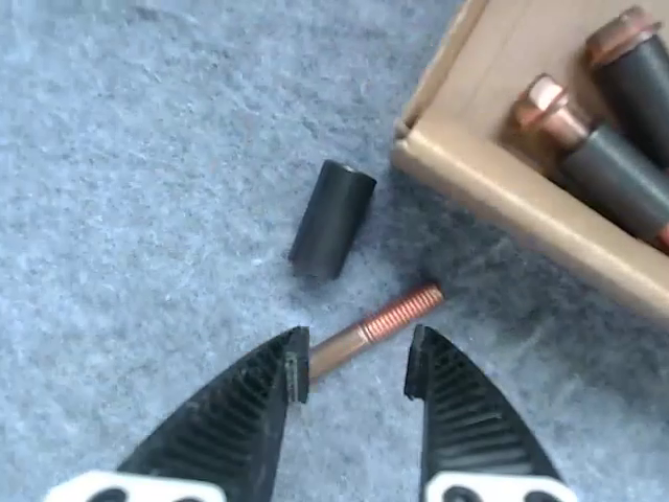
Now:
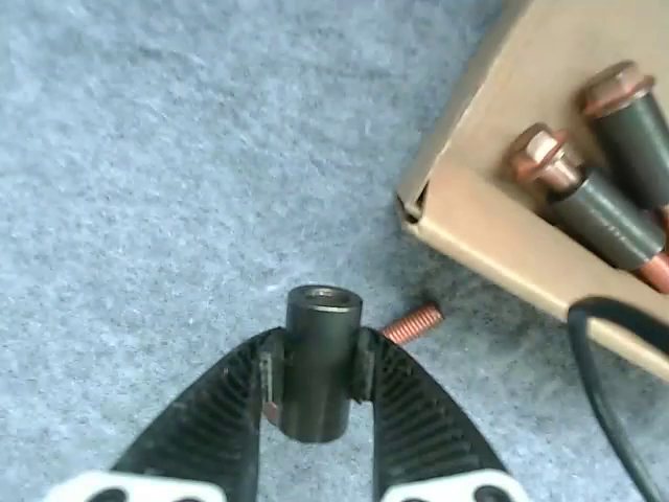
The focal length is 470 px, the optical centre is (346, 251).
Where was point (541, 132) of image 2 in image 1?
[545, 78]
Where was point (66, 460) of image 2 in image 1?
[20, 464]
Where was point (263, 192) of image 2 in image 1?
[253, 156]
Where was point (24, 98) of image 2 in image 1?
[19, 59]
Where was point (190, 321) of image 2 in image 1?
[168, 300]
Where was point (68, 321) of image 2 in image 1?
[38, 297]
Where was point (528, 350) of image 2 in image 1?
[541, 342]
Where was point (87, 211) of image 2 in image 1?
[69, 176]
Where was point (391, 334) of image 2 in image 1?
[387, 316]
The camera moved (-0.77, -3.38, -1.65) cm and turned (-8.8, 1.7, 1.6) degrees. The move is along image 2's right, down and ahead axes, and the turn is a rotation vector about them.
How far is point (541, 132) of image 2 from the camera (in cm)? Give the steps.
Match in image 1: (545, 78)
Lens distortion: small
Corrected for the turn = (545, 78) rotated by (8.8, -1.7, -1.6) degrees = (536, -13)
Shift in y = -13 - 132 = -145 px
Pixels from centre = -13 - 251 = -264 px
Depth = (focal length · move down - pixels from centre · move ahead) / shift = (470 · (-3.38) - (-264) · (-1.65)) / (-145) = (-1588.6 - 435.6) / (-145) = -2024.2 / (-145) = 14.0 cm
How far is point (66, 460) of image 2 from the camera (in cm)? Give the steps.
Match in image 1: (20, 464)
Lens distortion: small
Corrected for the turn = (20, 464) rotated by (8.8, -1.7, -1.6) degrees = (23, 394)
Shift in y = 394 - 460 = -66 px
Pixels from centre = 394 - 251 = 143 px
Depth = (focal length · move down - pixels from centre · move ahead) / shift = (470 · (-3.38) - 143 · (-1.65)) / (-66) = (-1588.6 - (-235.95)) / (-66) = -1352.65 / (-66) = 20.5 cm
